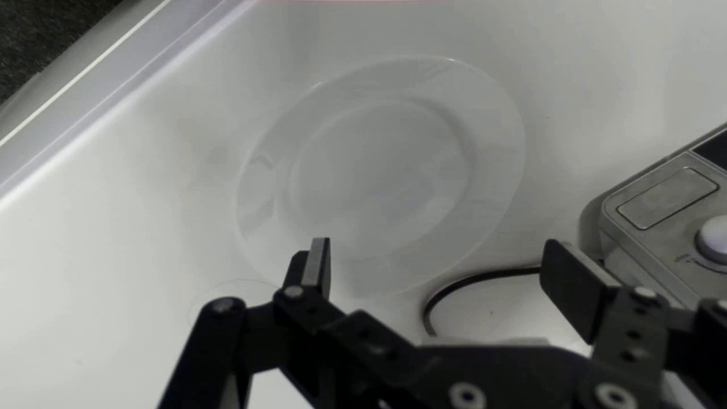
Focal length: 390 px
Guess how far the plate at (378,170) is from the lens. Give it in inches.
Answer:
9.8
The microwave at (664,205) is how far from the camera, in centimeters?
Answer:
28.7
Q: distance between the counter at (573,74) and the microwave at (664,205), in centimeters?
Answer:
13.1
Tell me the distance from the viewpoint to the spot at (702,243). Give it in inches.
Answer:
10.1
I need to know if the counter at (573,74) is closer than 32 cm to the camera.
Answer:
yes
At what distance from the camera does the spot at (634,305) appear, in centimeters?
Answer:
10.2
